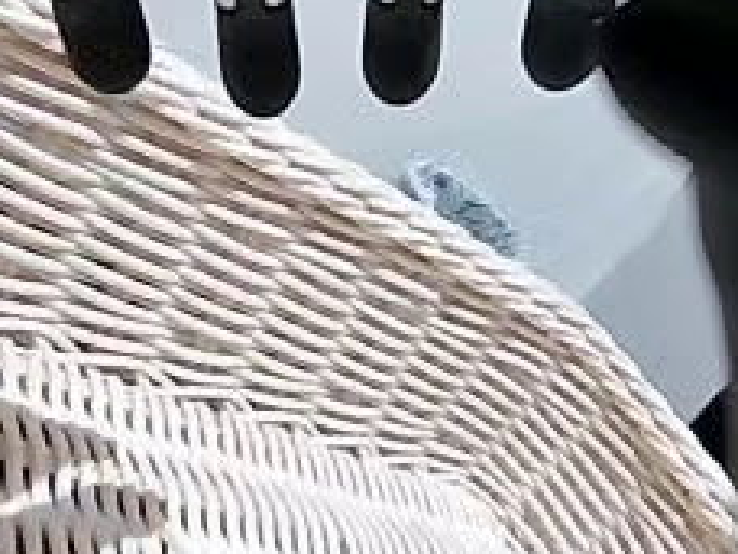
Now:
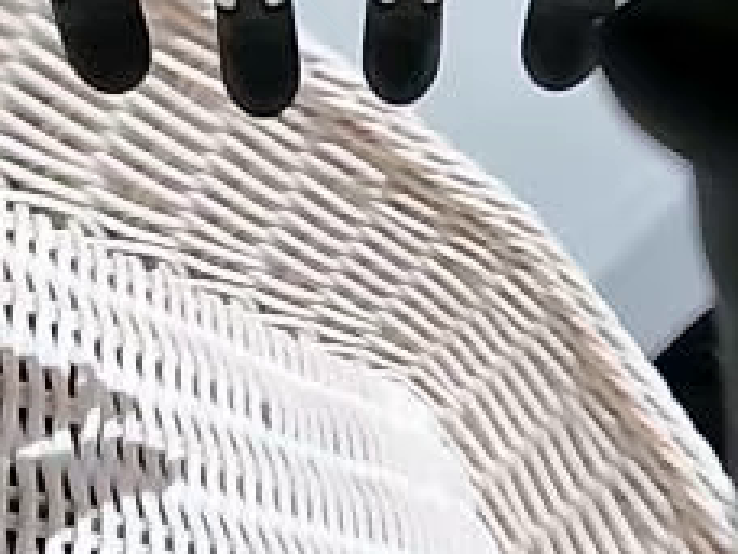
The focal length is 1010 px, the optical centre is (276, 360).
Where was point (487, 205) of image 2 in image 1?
[537, 308]
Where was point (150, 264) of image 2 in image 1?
[217, 406]
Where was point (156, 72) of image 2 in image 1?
[216, 225]
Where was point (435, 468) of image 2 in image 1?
out of view
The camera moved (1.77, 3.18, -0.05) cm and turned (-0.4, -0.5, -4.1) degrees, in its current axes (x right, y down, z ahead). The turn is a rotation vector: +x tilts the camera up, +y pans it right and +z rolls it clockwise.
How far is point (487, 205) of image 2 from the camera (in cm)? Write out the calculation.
Match in image 1: (537, 308)
Lens distortion: small
With the camera's turn undone = (537, 308) rotated by (0.4, 0.5, 4.1) degrees = (550, 320)
Parallax in y = 320 - 205 = 115 px
Pixels from centre = 320 - 360 = -40 px
Depth = (focal length * move down - pixels from centre * move ahead) / parallax = (1010 * 3.18 - (-40) * (-0.05)) / 115 = (3211.8 - 2) / 115 = 3209.8 / 115 = 27.9 cm
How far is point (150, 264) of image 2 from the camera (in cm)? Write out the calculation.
Match in image 1: (217, 406)
Lens distortion: small
With the camera's turn undone = (217, 406) rotated by (0.4, 0.5, 4.1) degrees = (223, 395)
Parallax in y = 395 - 264 = 131 px
Pixels from centre = 395 - 360 = 35 px
Depth = (focal length * move down - pixels from centre * move ahead) / parallax = (1010 * 3.18 - 35 * (-0.05)) / 131 = (3211.8 - (-1.75)) / 131 = 3213.55 / 131 = 24.5 cm
